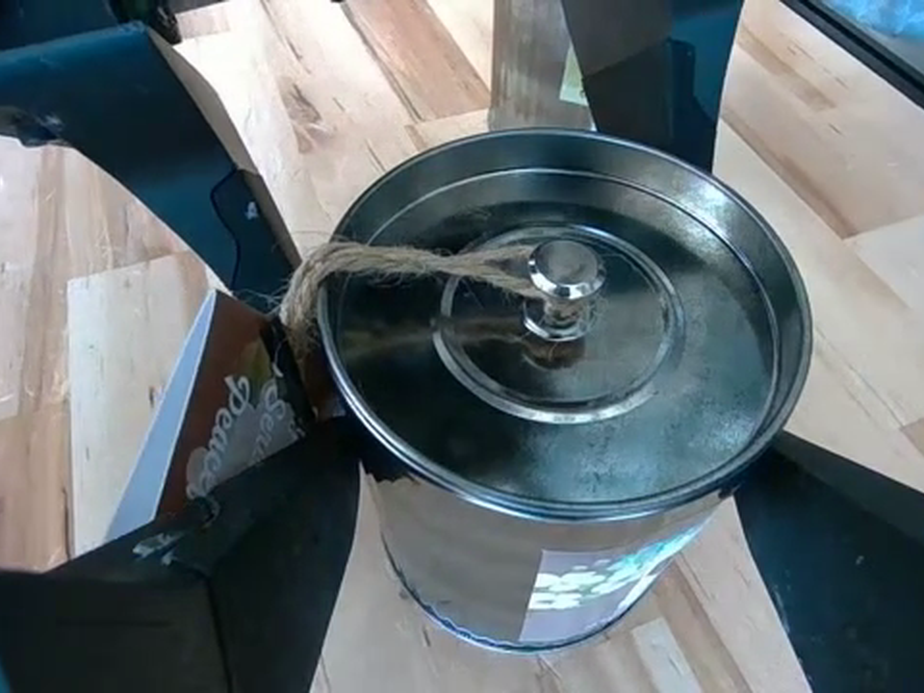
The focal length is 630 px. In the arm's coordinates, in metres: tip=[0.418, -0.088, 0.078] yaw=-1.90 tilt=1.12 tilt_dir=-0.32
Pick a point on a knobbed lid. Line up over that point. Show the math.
Knobbed lid: pixel (564, 328)
Spot straight below the gripper: (548, 460)
Error right in the image ~ 0.002 m
Error up in the image ~ 0.007 m
Image right, in the arm's axes = (cos(yaw), sin(yaw)) = (cos(-1.90), sin(-1.90)) = (-0.323, -0.946)
Image up, in the arm's axes = (-sin(yaw), cos(yaw)) = (0.946, -0.323)
Move = error right * image right + error up * image up = 0.002 * (-0.323, -0.946) + 0.007 * (0.946, -0.323) = (0.006, -0.004) m
Target = tip + move = (0.418, -0.088) + (0.006, -0.004) = (0.424, -0.092) m
Distance to move = sqrt(0.006**2 + (-0.004)**2) = 0.007 m
Lined up to begin with (within 0.02 m)? 0.007 < 0.02, so yes
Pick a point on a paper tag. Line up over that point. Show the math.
Paper tag: pixel (228, 424)
Spot straight below the gripper: (548, 460)
Error right in the image ~ -0.047 m
Error up in the image ~ -0.008 m (measured parallel to the ground, though from here the point appears above the landing spot)
Image right, in the arm's axes = (cos(yaw), sin(yaw)) = (cos(-1.90), sin(-1.90)) = (-0.323, -0.946)
Image up, in the arm's axes = (-sin(yaw), cos(yaw)) = (0.946, -0.323)
Move = error right * image right + error up * image up = -0.047 * (-0.323, -0.946) + (-0.008) * (0.946, -0.323) = (0.008, 0.047) m
Target = tip + move = (0.418, -0.088) + (0.008, 0.047) = (0.426, -0.041) m
Distance to move = sqrt(0.008**2 + 0.047**2) = 0.048 m
Lined up to begin with (within 0.02 m)? 0.048 >= 0.02, so no
